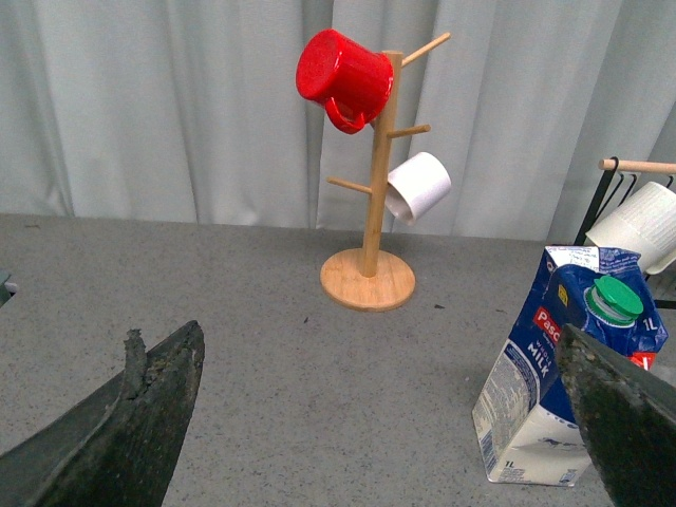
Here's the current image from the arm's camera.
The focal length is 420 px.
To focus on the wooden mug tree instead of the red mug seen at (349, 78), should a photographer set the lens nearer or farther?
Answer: Farther
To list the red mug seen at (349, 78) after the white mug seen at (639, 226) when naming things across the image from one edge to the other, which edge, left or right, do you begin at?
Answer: Right
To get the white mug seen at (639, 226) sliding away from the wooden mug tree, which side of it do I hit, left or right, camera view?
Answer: Left
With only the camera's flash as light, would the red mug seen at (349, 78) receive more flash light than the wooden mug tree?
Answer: Yes
